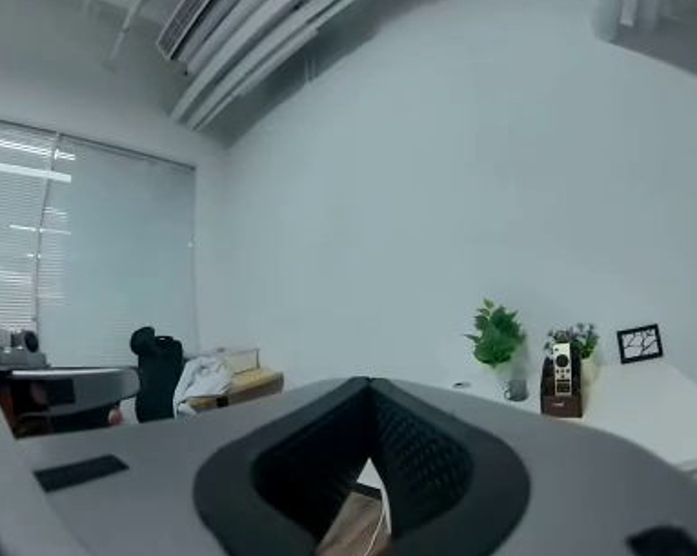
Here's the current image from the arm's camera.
1. Depth reading at the point at (450,233)?
1.09 metres
2. Could you estimate how far the point at (614,177) is from the camera?
0.69 metres
3. How much is the distance from the point at (235,244) to the point at (279,389)?
1.15 metres
4. I'm trying to tell which is farther from the camera, the point at (279,389) or the point at (235,244).
the point at (235,244)
5. is the point at (151,128) behind the point at (490,160) depth-wise
yes
6. Tell me if the point at (264,337) is beyond 4 metres from the camera.
no
7. I'd like to know the distance between the point at (151,128) and the point at (614,177).
2.84 metres
